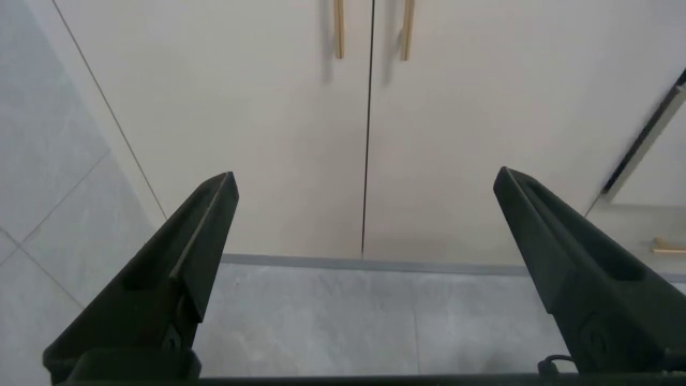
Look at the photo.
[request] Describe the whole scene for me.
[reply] A pair of pale cabinet doors with slim gold-coloured handles fills most of the view, with grey tiles below and to the left. Two dark gripper fingers reach in from the lower left and lower right. At the right edge there is part of another pale surface with a dark edge and another gold-coloured handle.
[request] Which one is less deep in the scene, pixel (278, 281) or pixel (21, 191)?
[reply] pixel (21, 191)
[request] How far does pixel (269, 128) lie from the point of view of this shot?
[reply] 21.3 in
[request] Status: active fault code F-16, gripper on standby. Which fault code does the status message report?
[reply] F-16
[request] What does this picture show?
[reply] It shows a gripper's two dark fingers in front of pale cabinet doors with gold-coloured handles, with grey tiles around them.
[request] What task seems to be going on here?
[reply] Possibly opening or closing a cabinet; it isn't certain.
